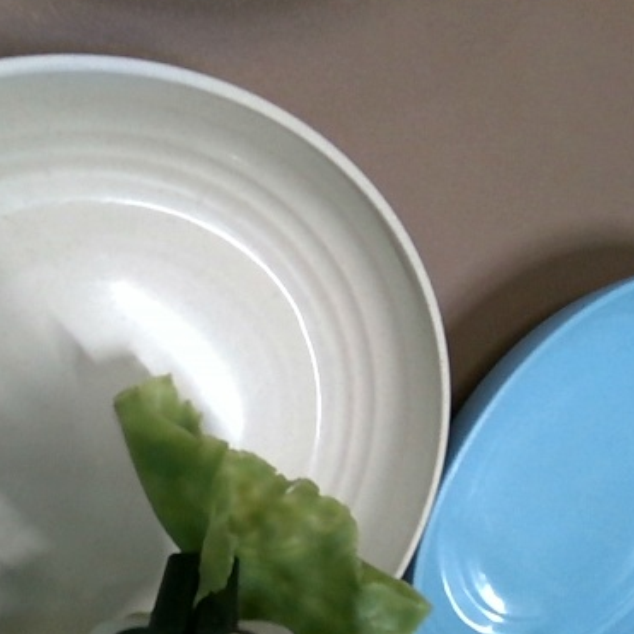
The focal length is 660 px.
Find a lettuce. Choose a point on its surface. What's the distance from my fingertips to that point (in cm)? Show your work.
Where the fingertips would meet: pixel (203, 614), depth ≈ 16.4 cm
Lettuce: pixel (226, 506), depth ≈ 14.9 cm
Forward = object depth - fingertip depth = 14.9 - 16.4 = -1.5 cm
Right of the fingertips ≈ 0.6 cm
Down from the fingertips ≈ -3.0 cm
Distance = √(forward² + right² + down²) = √((-1.5)² + 0.6² + (-3.0)²) = 3.4 cm
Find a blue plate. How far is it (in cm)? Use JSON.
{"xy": [609, 501], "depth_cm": 27.7}
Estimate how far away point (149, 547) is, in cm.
19.3
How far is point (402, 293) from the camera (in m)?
0.185
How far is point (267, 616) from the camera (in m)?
0.143
